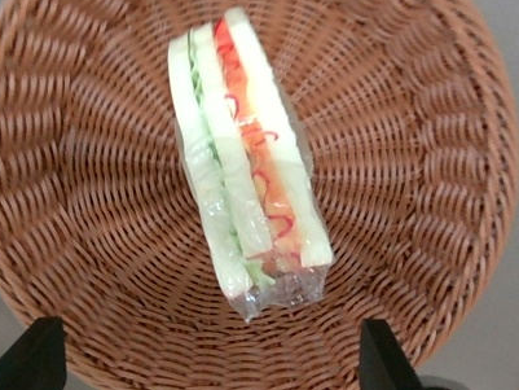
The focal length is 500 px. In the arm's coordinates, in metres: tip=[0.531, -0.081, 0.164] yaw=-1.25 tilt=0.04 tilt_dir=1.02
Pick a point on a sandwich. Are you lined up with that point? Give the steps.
Sandwich: at (243, 172)
Where the gripper would land: (222, 295)
Offset right in the image: about 0.007 m
Offset up in the image: about 0.044 m
Image right, in the arm's axes = (cos(yaw), sin(yaw)) = (cos(-1.25), sin(-1.25)) = (0.315, -0.949)
Image up, in the arm's axes = (-sin(yaw), cos(yaw)) = (0.949, 0.315)
Move = offset right * image right + offset up * image up = 0.007 * (0.315, -0.949) + 0.044 * (0.949, 0.315) = (0.044, 0.007) m
New position = tip + move = (0.531, -0.081) + (0.044, 0.007) = (0.575, -0.074) m
Distance to move = sqrt(0.044^2 + 0.007^2) = 0.045 m
Lined up (within 0.02 m)? 0.045 >= 0.02, so no
